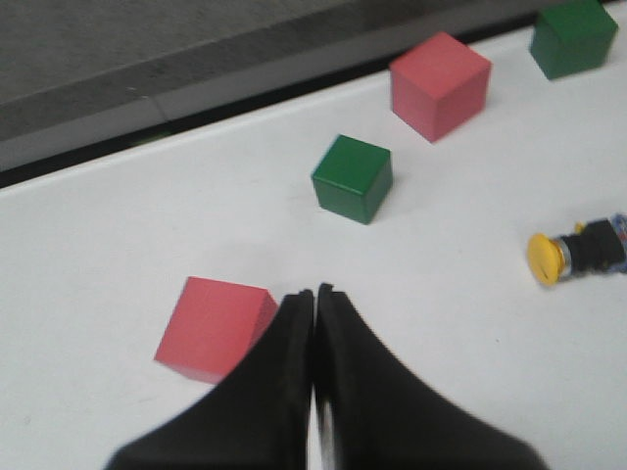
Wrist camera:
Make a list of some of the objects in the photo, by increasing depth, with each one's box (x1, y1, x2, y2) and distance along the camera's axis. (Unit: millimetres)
1. red cube: [155, 277, 277, 384], 322 mm
2. green cube: [312, 135, 393, 224], 369 mm
3. red cube: [390, 32, 492, 142], 386 mm
4. green cube: [530, 0, 618, 80], 400 mm

